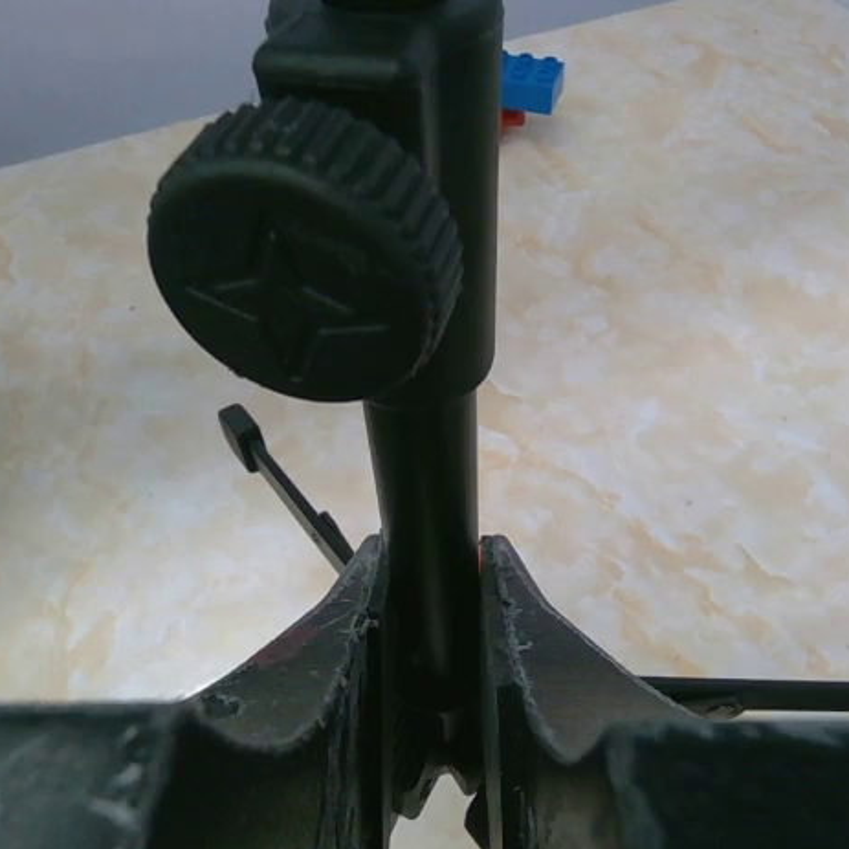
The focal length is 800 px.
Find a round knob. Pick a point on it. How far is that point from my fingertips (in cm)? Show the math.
Where the fingertips would meet: at (443, 555), depth ≈ 14.9 cm
Round knob: at (305, 233), depth ≈ 7.1 cm
Forward = object depth − fingertip depth = 7.1 − 14.9 = -7.8 cm
Right of the fingertips ≈ -1.0 cm
Down from the fingertips ≈ -3.9 cm
Distance = √(forward² + right² + down²) = √((-7.8)² + (-1.0)² + (-3.9)²) = 8.8 cm
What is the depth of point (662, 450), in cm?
37.3
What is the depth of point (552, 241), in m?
0.47
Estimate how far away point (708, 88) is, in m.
0.57
